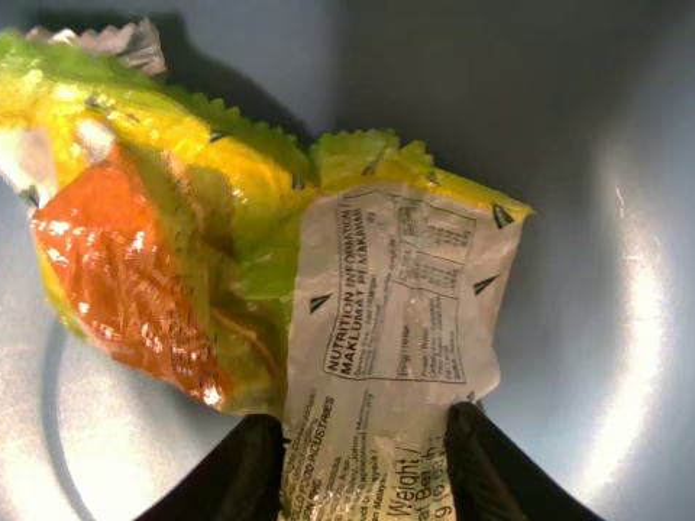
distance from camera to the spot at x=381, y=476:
8.7 cm
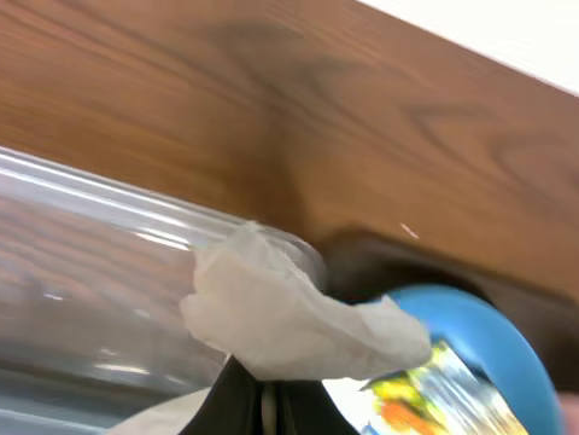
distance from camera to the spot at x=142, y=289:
28.8 cm
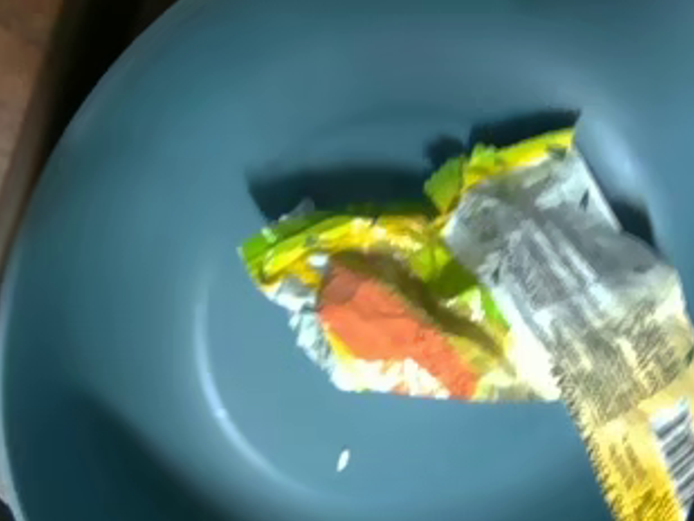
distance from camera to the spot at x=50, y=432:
15.6 cm
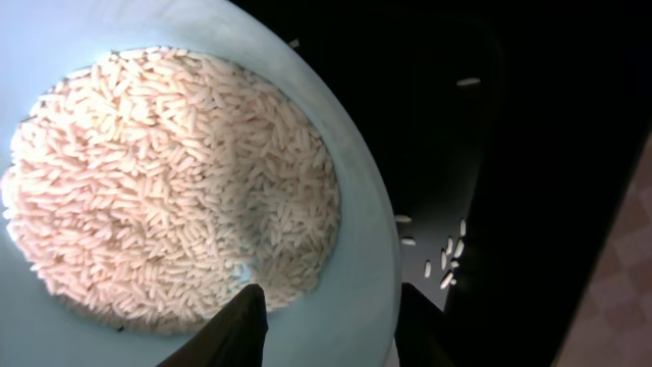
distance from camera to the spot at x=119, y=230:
10.2 cm
